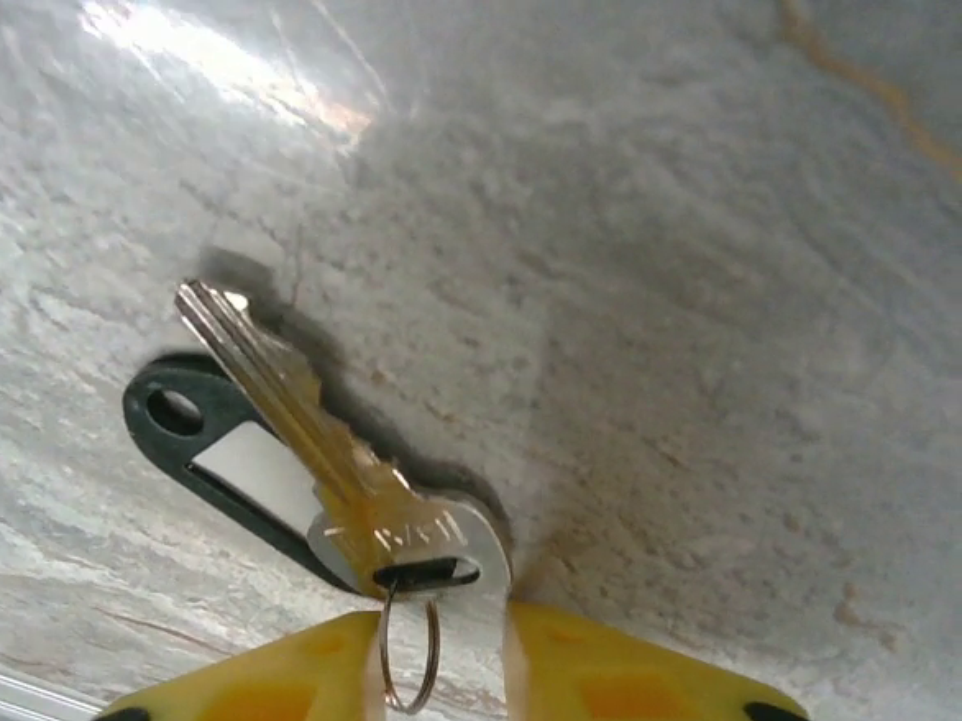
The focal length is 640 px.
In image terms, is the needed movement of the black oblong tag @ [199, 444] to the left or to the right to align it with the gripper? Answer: right
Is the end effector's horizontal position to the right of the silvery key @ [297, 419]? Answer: Yes
